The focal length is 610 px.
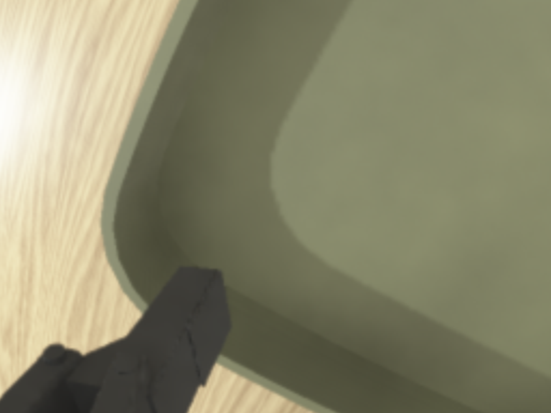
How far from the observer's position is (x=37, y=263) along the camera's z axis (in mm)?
330

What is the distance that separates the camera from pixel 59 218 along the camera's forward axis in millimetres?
311

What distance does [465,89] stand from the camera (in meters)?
0.22

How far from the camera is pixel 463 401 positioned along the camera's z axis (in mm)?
293

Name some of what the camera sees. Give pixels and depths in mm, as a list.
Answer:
- tray (519, 74): 215 mm

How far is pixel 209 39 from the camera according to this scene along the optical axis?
0.24m

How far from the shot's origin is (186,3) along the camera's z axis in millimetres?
194
